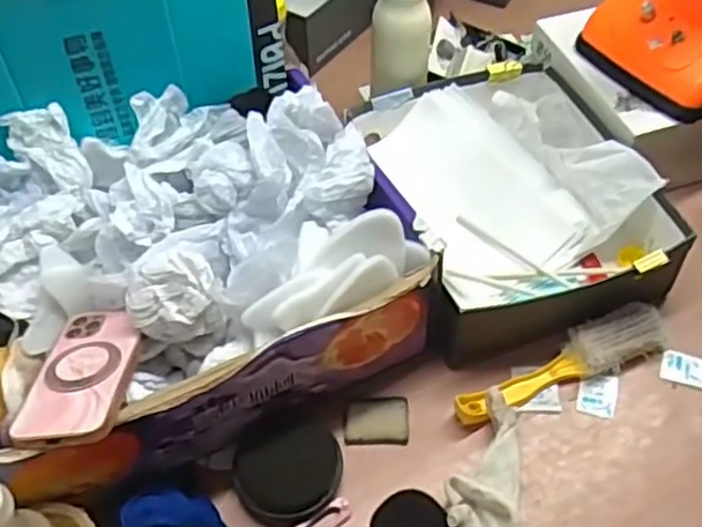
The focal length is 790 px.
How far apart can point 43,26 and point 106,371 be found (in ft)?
0.97

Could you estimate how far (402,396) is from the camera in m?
0.76

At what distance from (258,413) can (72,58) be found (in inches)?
13.77

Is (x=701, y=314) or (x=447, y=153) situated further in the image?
(x=447, y=153)

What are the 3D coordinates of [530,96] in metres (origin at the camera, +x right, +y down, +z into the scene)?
(0.212, -0.197, 0.930)

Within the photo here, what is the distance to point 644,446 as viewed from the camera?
0.71 m

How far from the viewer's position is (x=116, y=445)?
643 millimetres

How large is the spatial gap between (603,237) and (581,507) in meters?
0.28

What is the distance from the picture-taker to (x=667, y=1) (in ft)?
2.71

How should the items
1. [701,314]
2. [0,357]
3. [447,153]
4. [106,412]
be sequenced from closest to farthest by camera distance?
[106,412]
[0,357]
[701,314]
[447,153]

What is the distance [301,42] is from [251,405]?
0.52 m

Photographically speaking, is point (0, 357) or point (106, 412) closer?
point (106, 412)

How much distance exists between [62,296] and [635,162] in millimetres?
559

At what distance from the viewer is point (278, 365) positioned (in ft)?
2.20

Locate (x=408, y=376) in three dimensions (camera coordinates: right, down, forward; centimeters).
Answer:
(5.6, 11.0, 77.2)

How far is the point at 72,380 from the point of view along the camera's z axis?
61.0 cm

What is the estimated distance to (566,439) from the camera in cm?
72.6

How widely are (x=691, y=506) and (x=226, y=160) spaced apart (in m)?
0.50

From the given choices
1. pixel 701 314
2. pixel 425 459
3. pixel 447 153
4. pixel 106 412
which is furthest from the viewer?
pixel 447 153

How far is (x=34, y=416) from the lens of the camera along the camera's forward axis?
0.59 m

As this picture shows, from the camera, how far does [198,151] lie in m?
0.70

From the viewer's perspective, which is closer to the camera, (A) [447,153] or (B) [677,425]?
(B) [677,425]

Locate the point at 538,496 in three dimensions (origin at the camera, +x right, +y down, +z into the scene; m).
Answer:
(0.165, 0.205, 0.692)
